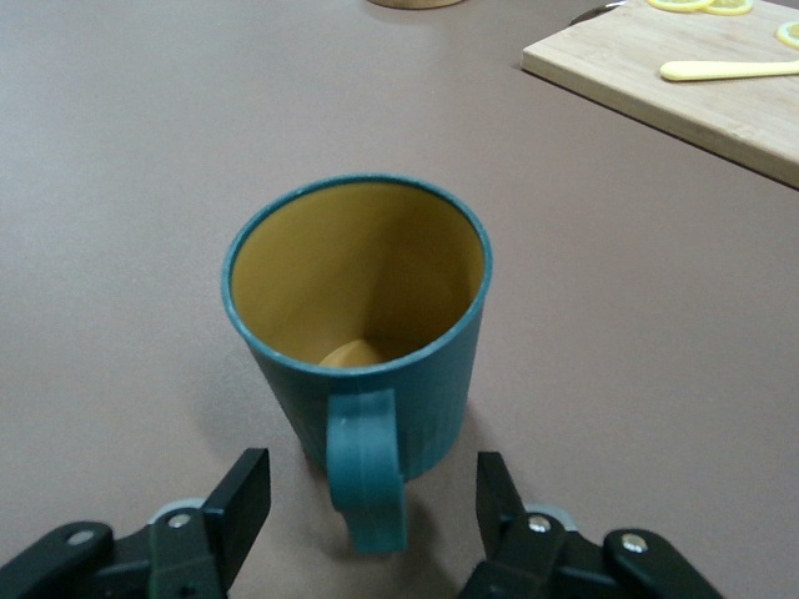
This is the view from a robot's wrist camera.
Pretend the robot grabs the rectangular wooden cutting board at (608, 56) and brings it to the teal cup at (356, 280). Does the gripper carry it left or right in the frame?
Left.

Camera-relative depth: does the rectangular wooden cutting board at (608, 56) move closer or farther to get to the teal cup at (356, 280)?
Closer.

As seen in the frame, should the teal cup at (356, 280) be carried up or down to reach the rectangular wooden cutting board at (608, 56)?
Up.

